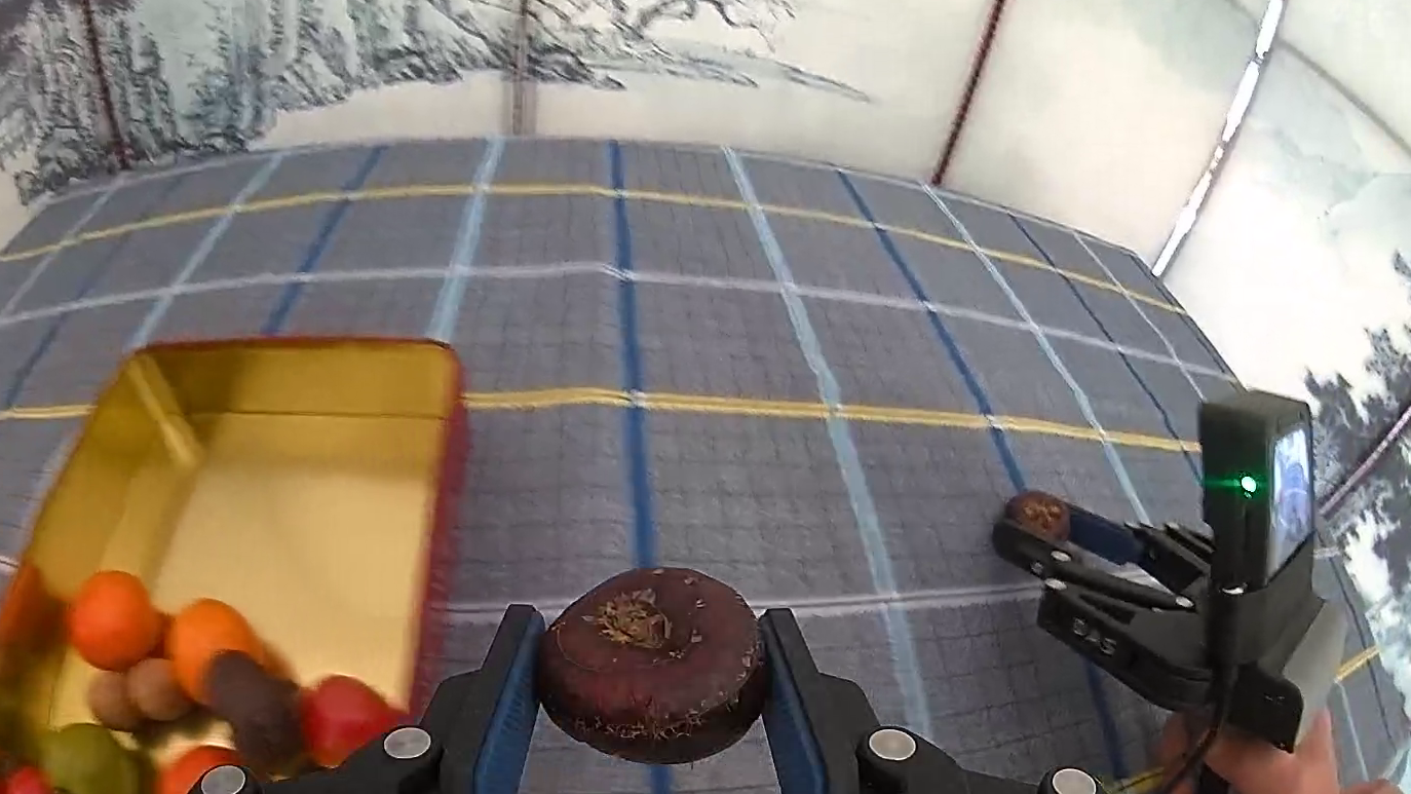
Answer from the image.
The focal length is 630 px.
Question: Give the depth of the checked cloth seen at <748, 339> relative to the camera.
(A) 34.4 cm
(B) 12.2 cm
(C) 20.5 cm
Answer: (A) 34.4 cm

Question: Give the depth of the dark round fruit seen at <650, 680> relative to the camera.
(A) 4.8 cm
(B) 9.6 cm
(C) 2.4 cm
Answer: (B) 9.6 cm

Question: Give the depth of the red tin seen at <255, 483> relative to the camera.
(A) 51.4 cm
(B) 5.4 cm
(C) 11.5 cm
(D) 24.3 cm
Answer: (D) 24.3 cm

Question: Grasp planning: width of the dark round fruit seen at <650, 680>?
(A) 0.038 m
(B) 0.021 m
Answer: (A) 0.038 m

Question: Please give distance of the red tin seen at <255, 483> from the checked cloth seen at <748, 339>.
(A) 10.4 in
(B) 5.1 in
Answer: (A) 10.4 in

